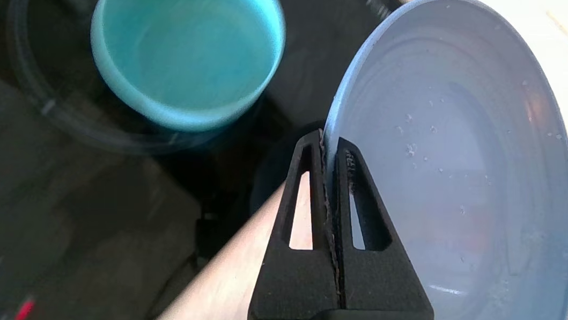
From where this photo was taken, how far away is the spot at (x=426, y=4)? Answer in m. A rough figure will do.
0.17
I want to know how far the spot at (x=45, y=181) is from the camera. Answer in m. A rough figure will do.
0.25
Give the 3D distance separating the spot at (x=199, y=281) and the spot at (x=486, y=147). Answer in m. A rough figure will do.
0.21
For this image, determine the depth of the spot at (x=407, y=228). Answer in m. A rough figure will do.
0.19
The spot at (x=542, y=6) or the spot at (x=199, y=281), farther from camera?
spot at (x=542, y=6)
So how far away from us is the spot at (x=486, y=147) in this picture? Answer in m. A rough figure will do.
0.21
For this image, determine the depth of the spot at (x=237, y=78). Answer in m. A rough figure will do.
0.27
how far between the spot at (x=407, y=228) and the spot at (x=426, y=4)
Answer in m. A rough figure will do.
0.11
